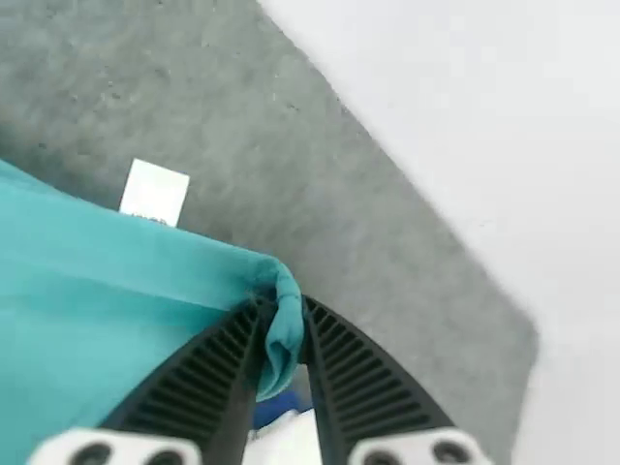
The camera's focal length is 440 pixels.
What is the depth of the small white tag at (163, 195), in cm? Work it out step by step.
True size ≈ 3.1 cm
Edge pixels: (126, 184), (183, 201)
Apparent size = sqrt((183 - 126)^2 + (201 - 184)^2) = 59 px
Depth = focal length * true size / apparent size = 440 * 3.1 / 59 = 23.1 cm
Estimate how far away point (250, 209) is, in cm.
28.0
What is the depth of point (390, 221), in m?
0.363
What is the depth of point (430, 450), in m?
0.074
